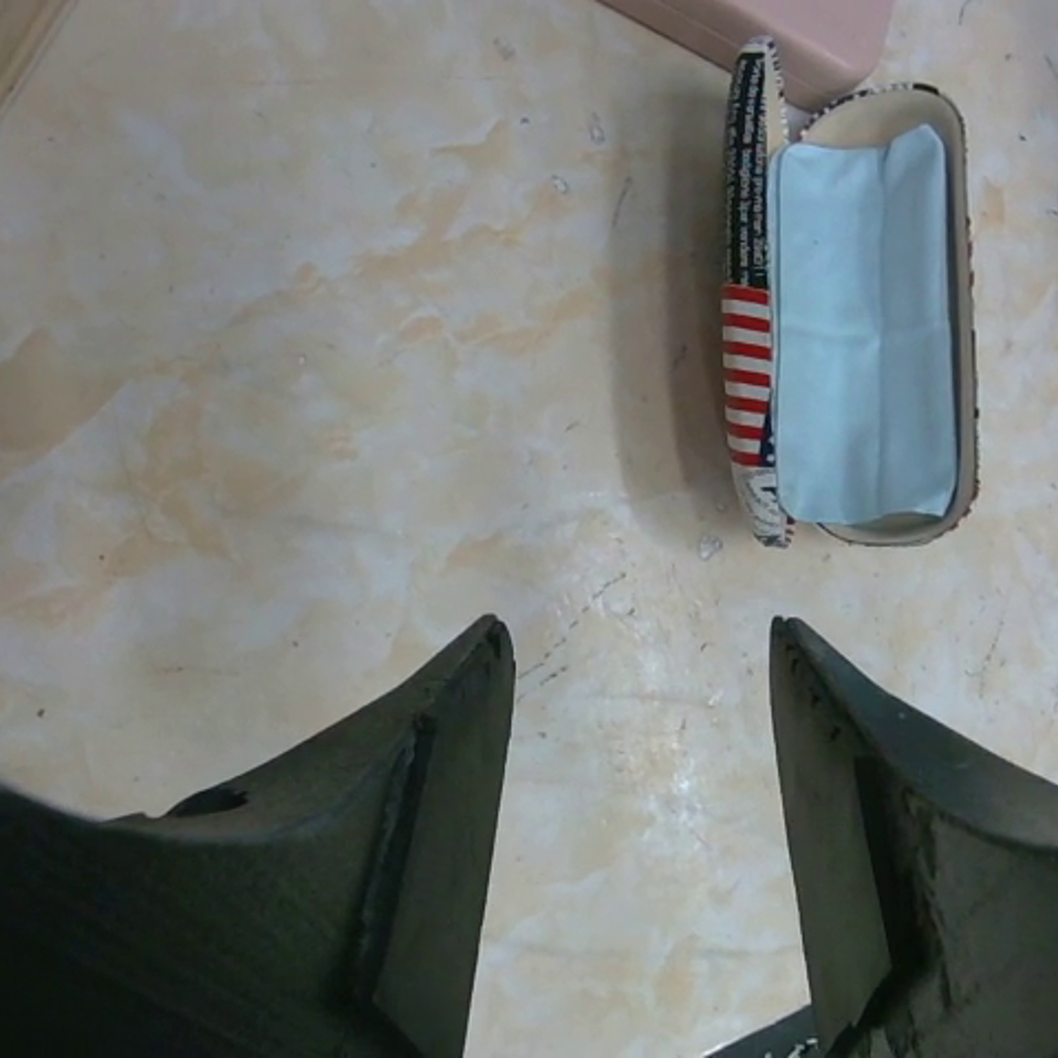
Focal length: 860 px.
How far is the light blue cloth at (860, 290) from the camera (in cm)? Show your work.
True span ~ 13.5 cm
Edges: (855, 149), (869, 521)
Apparent span = sqrt((869 - 855)**2 + (521 - 149)**2) = 372 px
Depth = focal length * true span / apparent span = 860 * 13.5 / 372 = 31.2 cm
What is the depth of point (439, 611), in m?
0.26
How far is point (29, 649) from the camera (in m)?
0.22
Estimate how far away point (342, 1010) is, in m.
0.07
